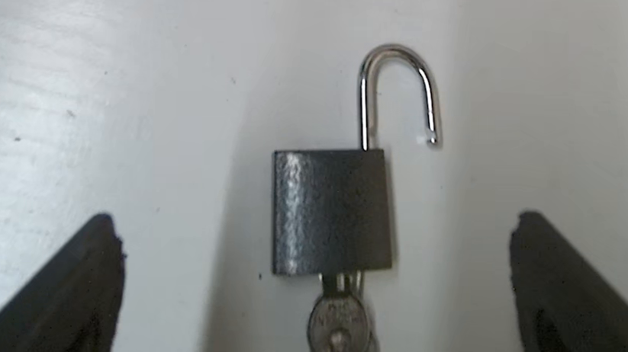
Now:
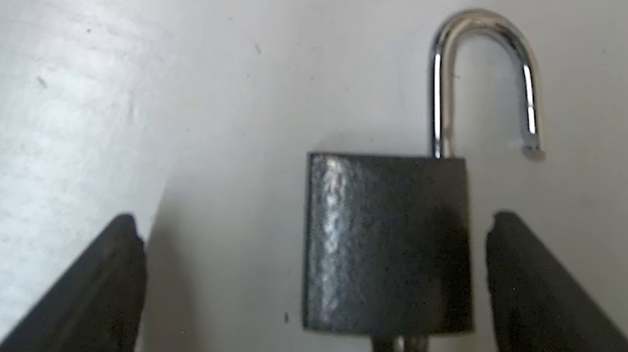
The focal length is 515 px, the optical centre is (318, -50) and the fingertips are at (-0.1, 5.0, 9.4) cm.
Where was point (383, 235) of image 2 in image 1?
[327, 204]
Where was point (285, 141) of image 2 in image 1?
[254, 146]
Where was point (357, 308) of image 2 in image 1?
[310, 255]
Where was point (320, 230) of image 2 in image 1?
[283, 204]
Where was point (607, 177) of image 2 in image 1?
[486, 159]
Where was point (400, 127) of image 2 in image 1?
[338, 130]
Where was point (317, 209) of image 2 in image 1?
[280, 189]
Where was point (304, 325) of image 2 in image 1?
[273, 273]
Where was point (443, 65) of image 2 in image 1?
[368, 85]
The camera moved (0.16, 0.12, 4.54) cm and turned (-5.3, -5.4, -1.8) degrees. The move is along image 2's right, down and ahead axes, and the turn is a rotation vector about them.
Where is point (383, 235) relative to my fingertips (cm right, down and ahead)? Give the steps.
Match in image 1: (327, 204)
Lens distortion: small
Without the rotation = (327, 204) rotated by (5.3, 5.4, 1.8) degrees = (367, 149)
Disparity in y = 149 − 235 = -86 px
Pixels from centre = 149 − (-50) = 199 px
Depth = (focal length × move down − pixels from centre × move ahead) ÷ disparity = (515 × 0.12 − 199 × 4.54) ÷ (-86) = (61.8 − 903.46) ÷ (-86) = -841.66 ÷ (-86) = 9.8 cm
Right of the camera ≈ 1.2 cm
Down from the camera ≈ 5.1 cm
Offset = (right, down, depth) − fingertips = (1.2, 5.1, 9.8) − (-0.1, 5.0, 9.4) = (1.3, 0.1, 0.4) cm
Is that point where the fingertips would close? yes
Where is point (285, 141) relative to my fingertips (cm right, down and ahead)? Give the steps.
Match in image 1: (254, 146)
Lens distortion: small, but non-square pixels can throw off triangulation
Depth ≈ 11.0 cm
Right of the camera ≈ -0.7 cm
Down from the camera ≈ 3.8 cm
Offset = (right, down, depth) − fingertips = (-0.7, 3.8, 11.0) − (-0.1, 5.0, 9.4) = (-0.6, -1.2, 1.6) cm
Is that point where the fingertips would close? no
